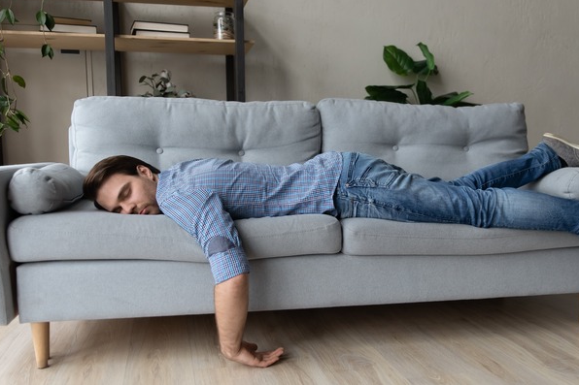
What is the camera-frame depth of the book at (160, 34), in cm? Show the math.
Edges: (132, 32), (190, 35)
Actual size parallel to the image plane ≈ 26.6 cm
Size in the image = √((190 − 132)² + (35 − 32)²) = 58 px
Focal length ≈ 510 px
Depth = focal length × actual size ÷ size in the image = 510 × 26.6 ÷ 58 = 233.9 cm
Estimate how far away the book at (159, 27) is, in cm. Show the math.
Edges: (131, 26), (189, 27)
Actual size parallel to the image plane ≈ 26.7 cm
Size in the image = √((189 − 131)² + (27 − 26)²) = 58 px
Depth = focal length × actual size ÷ size in the image = 510 × 26.7 ÷ 58 = 234.8 cm
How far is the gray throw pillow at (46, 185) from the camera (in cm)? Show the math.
Edges: (7, 192), (83, 183)
Actual size parallel to the image plane ≈ 20.5 cm
Size in the image = √((83 − 7)² + (192 − 183)²) = 77 px
Depth = focal length × actual size ÷ size in the image = 510 × 20.5 ÷ 77 = 135.8 cm
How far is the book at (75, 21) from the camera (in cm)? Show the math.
Edges: (54, 20), (92, 23)
Actual size parallel to the image plane ≈ 17.5 cm
Size in the image = √((92 − 54)² + (23 − 20)²) = 38 px
Depth = focal length × actual size ÷ size in the image = 510 × 17.5 ÷ 38 = 234.9 cm
